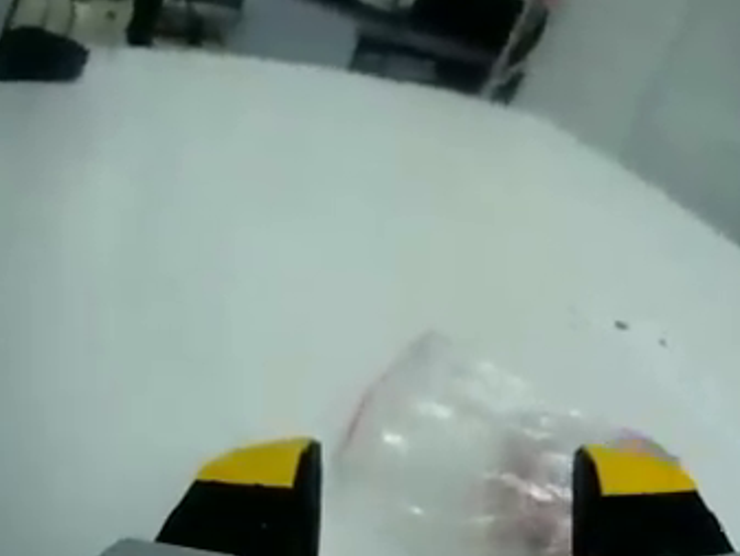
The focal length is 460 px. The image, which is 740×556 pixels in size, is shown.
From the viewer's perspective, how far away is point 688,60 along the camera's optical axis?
179.8 cm

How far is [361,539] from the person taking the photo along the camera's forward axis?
11.7 cm

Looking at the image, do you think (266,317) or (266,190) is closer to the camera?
(266,317)

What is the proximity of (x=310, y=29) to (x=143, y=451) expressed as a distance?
2165mm

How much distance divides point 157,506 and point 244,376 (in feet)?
0.186

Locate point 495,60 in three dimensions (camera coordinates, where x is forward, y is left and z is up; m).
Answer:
(2.327, -0.677, 1.210)

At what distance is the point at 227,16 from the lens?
250.9 cm

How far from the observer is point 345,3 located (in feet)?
6.615

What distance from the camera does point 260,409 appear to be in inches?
5.65

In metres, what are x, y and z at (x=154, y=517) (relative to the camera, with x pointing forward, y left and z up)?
(0.102, 0.058, -0.063)

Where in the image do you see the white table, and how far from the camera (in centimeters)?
(75, 326), 14.0 centimeters

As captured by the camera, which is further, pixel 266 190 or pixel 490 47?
pixel 490 47

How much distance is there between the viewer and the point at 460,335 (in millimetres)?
208

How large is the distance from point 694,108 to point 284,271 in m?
2.510

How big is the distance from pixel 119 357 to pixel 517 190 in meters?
0.366

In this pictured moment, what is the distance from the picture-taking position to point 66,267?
0.519 ft

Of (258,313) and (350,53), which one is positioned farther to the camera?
(350,53)

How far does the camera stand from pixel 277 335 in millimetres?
174
